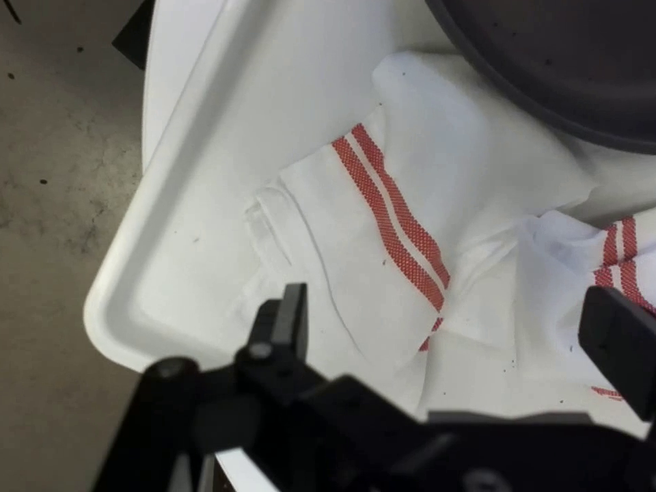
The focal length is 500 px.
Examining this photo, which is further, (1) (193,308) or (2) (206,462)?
(1) (193,308)

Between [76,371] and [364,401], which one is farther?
[76,371]

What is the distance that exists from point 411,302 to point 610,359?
0.19 metres

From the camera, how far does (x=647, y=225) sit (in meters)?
0.29

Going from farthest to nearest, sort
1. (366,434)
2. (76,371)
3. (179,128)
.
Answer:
(76,371) > (179,128) > (366,434)

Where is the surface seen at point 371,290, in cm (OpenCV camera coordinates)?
(2.9, 2.9, 33.0)

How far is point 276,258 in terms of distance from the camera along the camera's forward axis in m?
0.32

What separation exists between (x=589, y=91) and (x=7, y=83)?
1072 millimetres

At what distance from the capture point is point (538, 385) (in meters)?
0.35

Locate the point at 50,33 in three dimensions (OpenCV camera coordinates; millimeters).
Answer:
(-531, -407, 983)

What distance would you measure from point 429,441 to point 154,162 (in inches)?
9.60

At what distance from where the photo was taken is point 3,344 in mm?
1130

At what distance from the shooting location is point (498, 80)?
252 mm

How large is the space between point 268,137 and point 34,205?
944 mm

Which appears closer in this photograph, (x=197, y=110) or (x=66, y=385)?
(x=197, y=110)

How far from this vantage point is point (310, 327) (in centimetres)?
33.5

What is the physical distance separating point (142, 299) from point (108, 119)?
82.4 centimetres

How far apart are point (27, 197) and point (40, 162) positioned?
79mm

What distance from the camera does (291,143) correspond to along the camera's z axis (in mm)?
308

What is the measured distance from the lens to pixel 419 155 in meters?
0.30

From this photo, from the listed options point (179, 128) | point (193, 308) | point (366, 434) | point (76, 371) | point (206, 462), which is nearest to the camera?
point (366, 434)

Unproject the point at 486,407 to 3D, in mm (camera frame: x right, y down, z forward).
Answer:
(113, 115, 351)

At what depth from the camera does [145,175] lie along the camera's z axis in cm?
28.5
